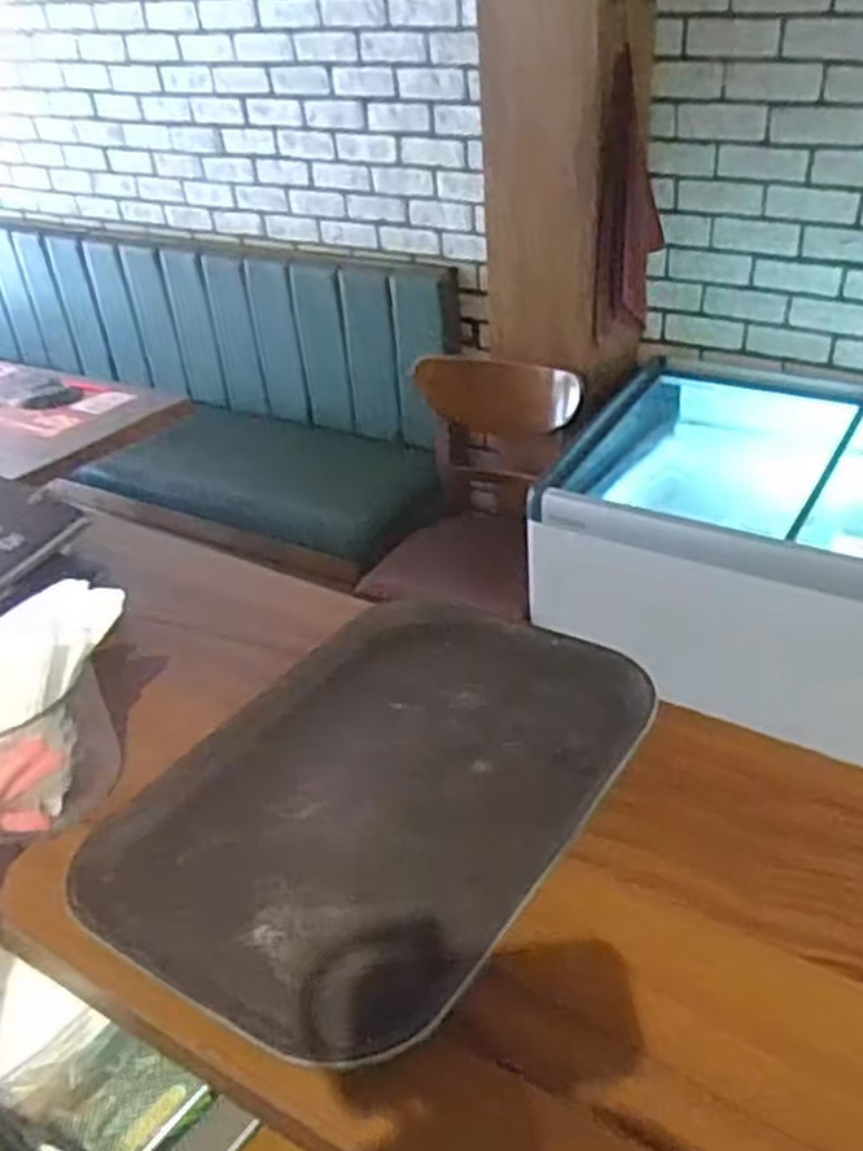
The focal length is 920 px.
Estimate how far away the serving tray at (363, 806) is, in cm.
57.6
